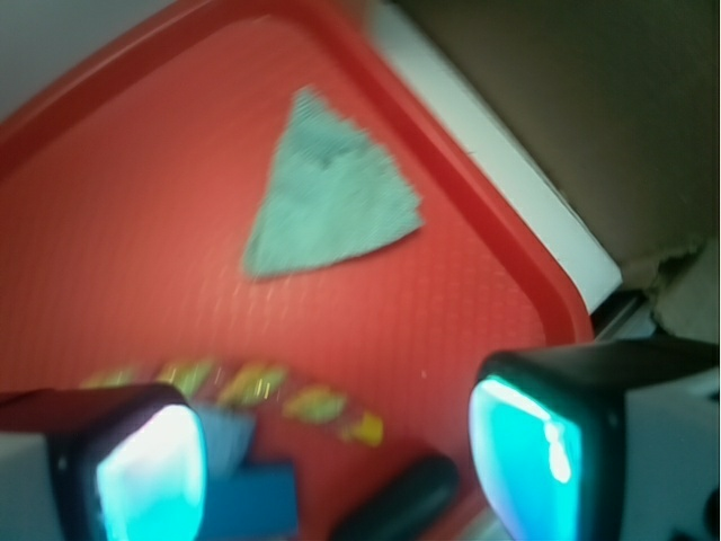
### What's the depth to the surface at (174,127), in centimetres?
~21.6 cm

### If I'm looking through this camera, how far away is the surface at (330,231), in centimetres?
~21.2 cm

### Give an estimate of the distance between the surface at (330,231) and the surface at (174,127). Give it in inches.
~4.4 in

